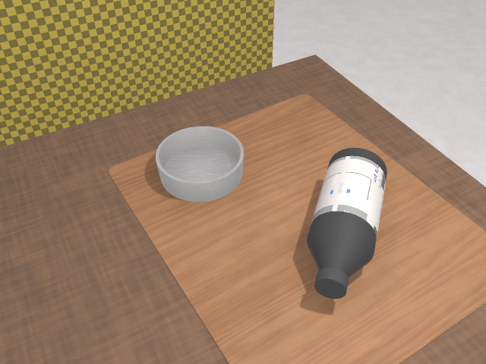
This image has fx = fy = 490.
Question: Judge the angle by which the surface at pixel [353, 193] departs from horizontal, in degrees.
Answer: 3 degrees

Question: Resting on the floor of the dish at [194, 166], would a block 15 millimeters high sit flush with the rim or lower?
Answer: Yep

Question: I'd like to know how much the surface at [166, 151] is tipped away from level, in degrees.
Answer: 86 degrees

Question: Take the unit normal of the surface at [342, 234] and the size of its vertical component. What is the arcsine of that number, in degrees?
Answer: 59 degrees

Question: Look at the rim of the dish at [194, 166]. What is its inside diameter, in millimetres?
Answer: 99 millimeters

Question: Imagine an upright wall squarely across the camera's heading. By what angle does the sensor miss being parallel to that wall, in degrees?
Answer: 44 degrees

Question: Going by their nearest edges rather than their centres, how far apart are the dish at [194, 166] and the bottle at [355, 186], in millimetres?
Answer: 100 millimeters

